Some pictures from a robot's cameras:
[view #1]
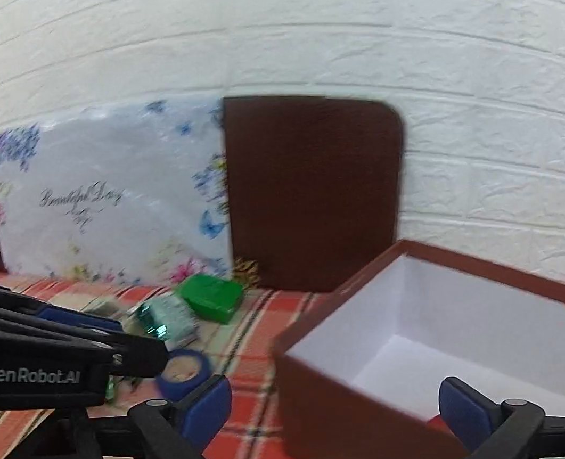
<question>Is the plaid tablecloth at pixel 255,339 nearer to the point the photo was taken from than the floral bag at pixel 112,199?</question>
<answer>yep</answer>
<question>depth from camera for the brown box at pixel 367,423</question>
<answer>17.4 cm</answer>
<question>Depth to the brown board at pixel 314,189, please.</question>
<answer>44.3 cm</answer>
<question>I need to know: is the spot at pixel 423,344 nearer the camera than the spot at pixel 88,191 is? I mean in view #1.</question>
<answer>yep</answer>
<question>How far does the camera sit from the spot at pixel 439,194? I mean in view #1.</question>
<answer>43.4 cm</answer>
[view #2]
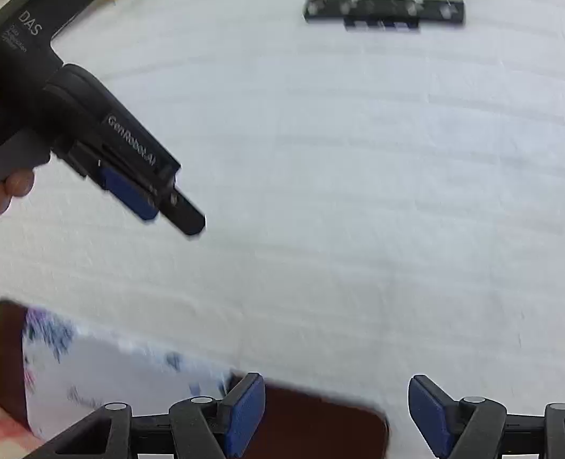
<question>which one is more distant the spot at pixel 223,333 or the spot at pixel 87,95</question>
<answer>the spot at pixel 223,333</answer>
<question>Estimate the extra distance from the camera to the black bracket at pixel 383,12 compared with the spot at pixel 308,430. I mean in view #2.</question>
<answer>7.9 cm</answer>
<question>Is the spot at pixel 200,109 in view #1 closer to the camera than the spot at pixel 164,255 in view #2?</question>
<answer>yep</answer>
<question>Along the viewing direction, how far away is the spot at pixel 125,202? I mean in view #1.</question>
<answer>50.0 cm</answer>
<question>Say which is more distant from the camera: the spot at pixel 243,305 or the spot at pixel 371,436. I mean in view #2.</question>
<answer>the spot at pixel 243,305</answer>
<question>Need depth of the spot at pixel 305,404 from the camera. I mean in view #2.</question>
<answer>42.2 cm</answer>
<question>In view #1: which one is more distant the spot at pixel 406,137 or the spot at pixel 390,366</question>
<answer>the spot at pixel 406,137</answer>
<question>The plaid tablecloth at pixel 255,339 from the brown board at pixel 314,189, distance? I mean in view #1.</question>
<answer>17.7 cm</answer>
